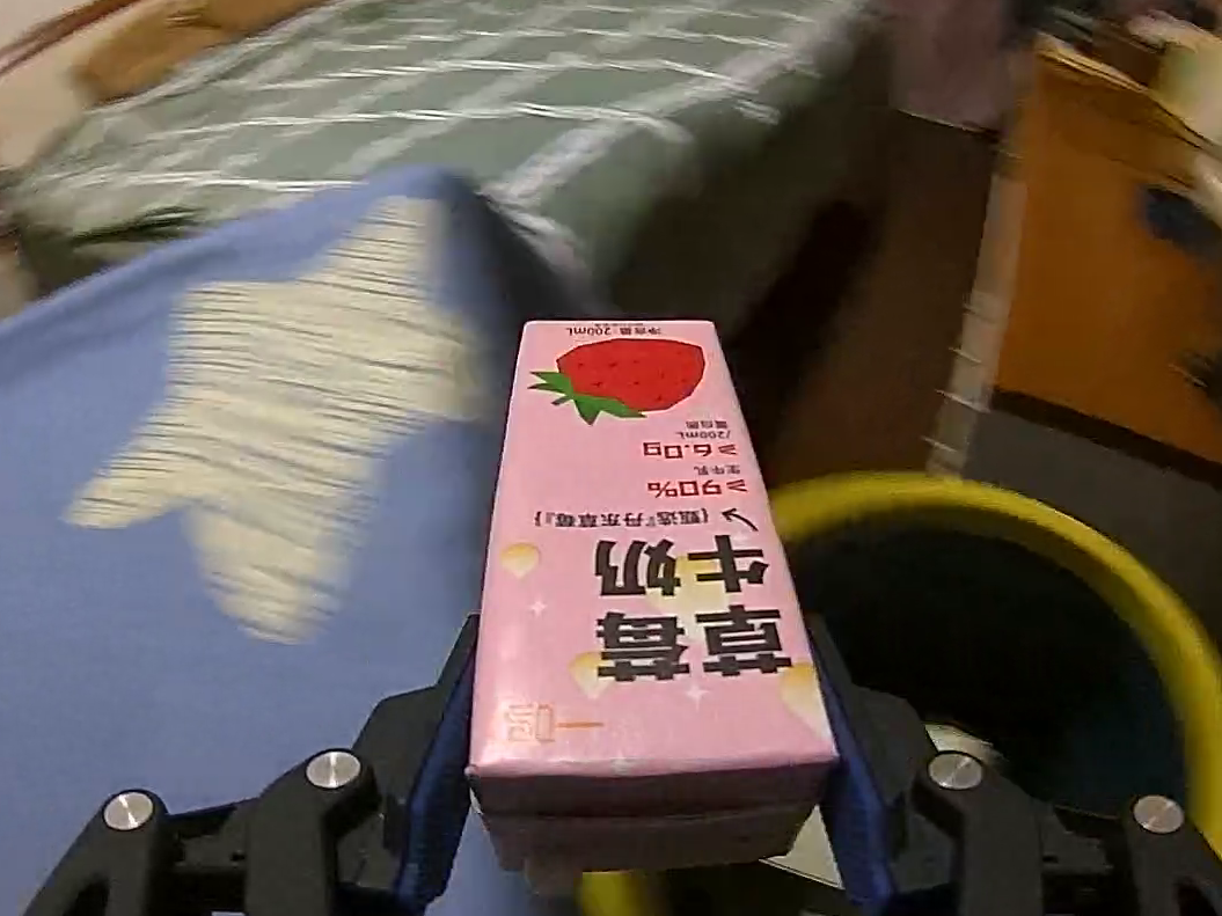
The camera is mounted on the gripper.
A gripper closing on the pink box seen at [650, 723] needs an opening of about 2 inches.
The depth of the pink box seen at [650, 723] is 3 inches.
